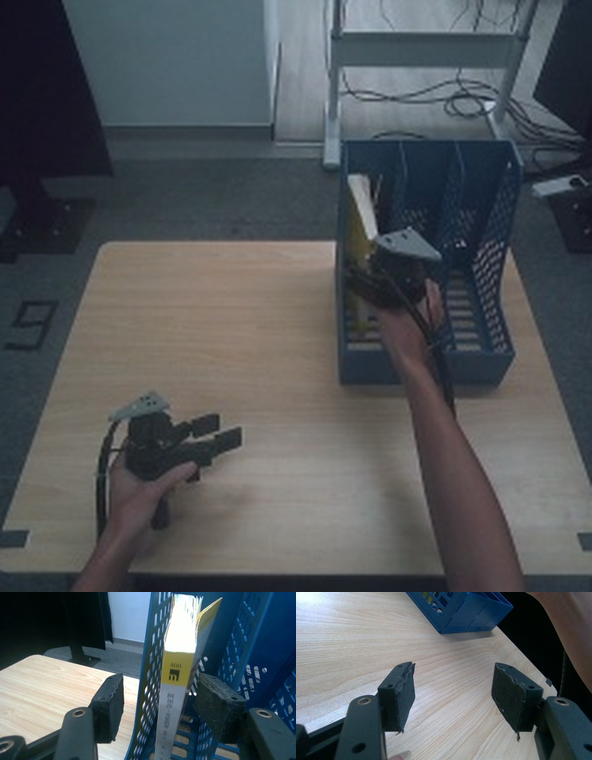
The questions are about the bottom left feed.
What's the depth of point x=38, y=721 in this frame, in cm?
29.9 cm
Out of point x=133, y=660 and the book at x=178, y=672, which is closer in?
The book at x=178, y=672
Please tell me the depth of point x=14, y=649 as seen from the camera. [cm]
112.8 cm
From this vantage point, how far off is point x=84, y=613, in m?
1.294 m
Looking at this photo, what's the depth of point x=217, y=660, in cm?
22.9 cm
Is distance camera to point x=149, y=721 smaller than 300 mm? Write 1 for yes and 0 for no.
1
